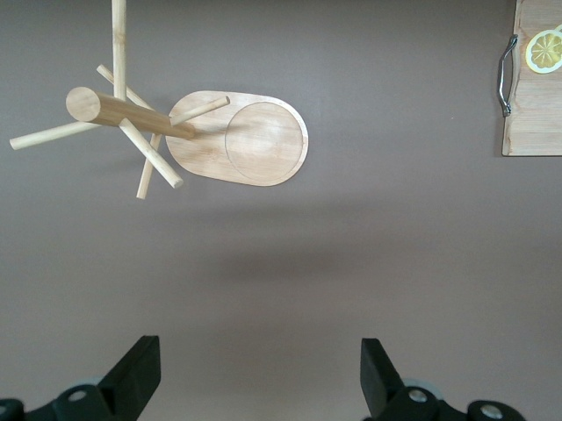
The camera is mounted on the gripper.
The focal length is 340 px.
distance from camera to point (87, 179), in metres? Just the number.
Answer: 0.538
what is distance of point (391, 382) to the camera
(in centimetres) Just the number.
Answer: 11.4
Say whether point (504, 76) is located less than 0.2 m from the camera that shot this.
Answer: Nope
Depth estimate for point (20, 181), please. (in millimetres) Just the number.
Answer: 537
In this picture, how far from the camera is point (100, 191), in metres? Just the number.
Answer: 0.542
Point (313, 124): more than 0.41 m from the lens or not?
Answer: Yep
